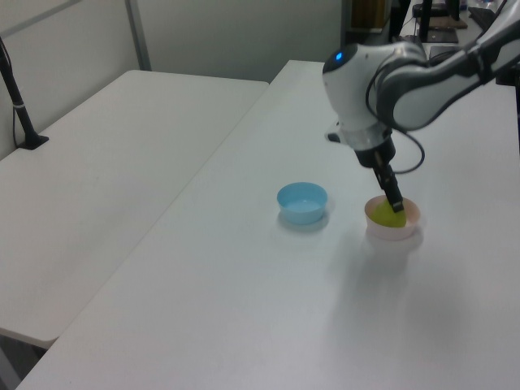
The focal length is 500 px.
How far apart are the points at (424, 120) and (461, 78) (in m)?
0.081
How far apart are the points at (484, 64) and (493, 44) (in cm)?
3.0
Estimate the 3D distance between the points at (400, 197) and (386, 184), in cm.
4.0
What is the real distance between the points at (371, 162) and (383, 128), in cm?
7.4
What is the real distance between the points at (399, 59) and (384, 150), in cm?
18.8
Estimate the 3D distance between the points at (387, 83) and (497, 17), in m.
0.183
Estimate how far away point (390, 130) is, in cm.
90.3
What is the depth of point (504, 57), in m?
0.733
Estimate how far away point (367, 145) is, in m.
0.916
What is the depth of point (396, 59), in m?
0.810
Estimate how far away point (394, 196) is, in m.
0.970
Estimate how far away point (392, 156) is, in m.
0.949
